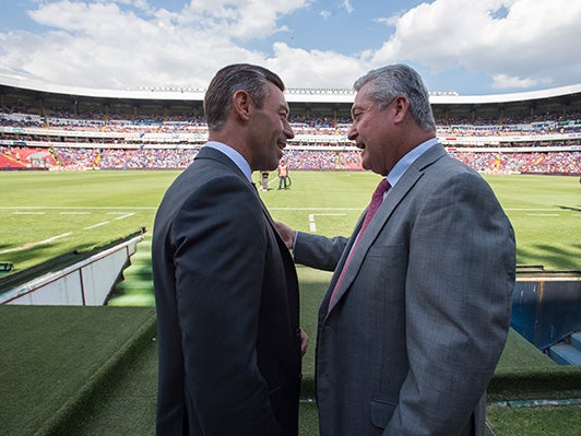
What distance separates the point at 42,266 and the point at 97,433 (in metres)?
3.84

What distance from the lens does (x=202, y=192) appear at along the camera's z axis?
47.9 inches

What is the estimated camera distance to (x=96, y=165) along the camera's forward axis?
55.9 metres

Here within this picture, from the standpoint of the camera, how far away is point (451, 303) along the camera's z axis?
120 cm

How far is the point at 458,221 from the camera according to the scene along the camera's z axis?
1207 millimetres

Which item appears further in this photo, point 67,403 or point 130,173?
point 130,173

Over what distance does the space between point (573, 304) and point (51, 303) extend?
23.5ft

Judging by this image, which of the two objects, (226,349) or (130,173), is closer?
(226,349)

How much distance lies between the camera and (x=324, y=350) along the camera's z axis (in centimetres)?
160

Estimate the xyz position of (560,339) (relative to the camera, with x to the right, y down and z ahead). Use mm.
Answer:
(3908, 1752, 5092)

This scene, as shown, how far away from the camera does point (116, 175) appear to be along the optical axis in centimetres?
3606

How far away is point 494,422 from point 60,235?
9888 millimetres

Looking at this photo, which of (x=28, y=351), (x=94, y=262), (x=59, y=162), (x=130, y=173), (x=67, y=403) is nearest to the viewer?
(x=67, y=403)

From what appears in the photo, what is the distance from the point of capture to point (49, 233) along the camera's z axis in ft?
31.0

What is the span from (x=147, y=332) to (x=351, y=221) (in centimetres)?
836

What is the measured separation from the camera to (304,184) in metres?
25.3

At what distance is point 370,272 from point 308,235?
101 cm

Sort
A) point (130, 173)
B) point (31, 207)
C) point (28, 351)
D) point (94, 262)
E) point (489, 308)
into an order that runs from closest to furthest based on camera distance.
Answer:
point (489, 308), point (28, 351), point (94, 262), point (31, 207), point (130, 173)

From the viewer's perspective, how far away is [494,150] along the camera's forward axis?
6019 centimetres

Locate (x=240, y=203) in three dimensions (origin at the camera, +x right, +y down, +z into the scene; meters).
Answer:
(-0.17, -0.05, 1.25)

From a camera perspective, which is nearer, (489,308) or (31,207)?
(489,308)

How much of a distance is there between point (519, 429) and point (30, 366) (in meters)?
3.65

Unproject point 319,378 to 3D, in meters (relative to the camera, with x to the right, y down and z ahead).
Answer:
(0.13, 0.73, 1.63)
